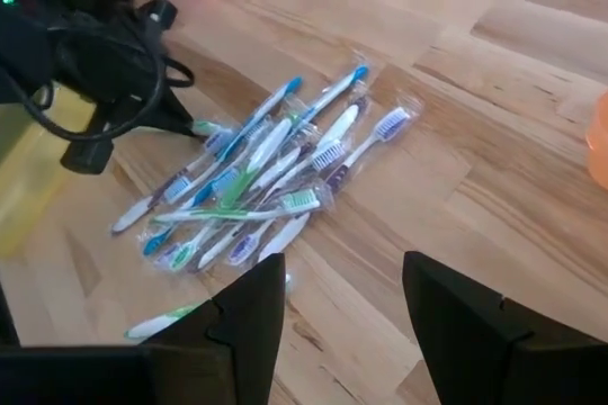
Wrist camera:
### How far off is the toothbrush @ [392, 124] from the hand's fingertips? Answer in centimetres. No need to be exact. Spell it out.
Twenty-one centimetres

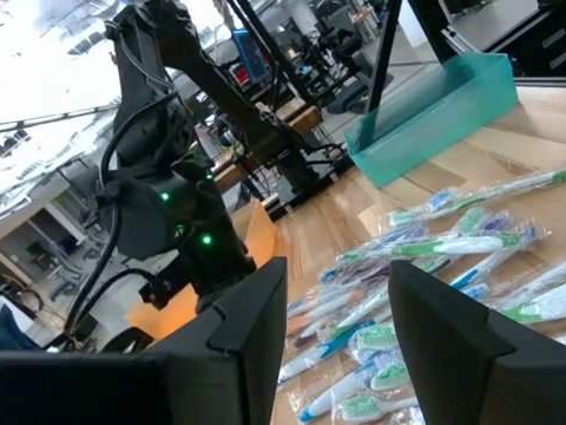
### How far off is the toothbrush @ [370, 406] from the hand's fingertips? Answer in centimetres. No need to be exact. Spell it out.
Twenty-one centimetres

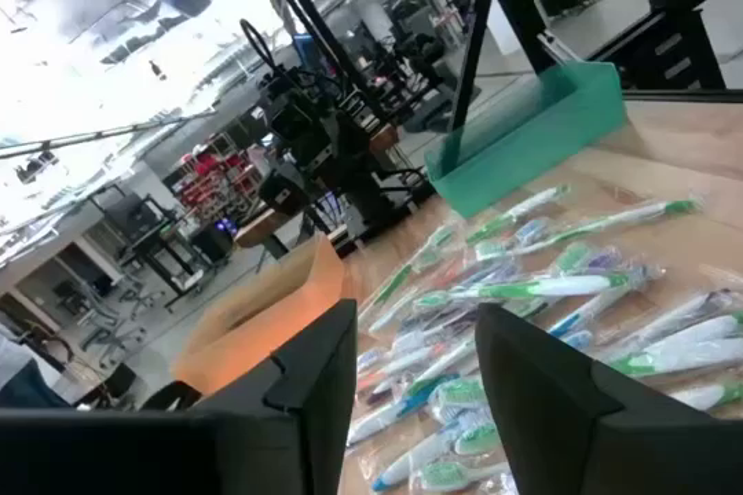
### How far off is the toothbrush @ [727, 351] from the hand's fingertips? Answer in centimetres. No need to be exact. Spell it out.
Twenty-two centimetres

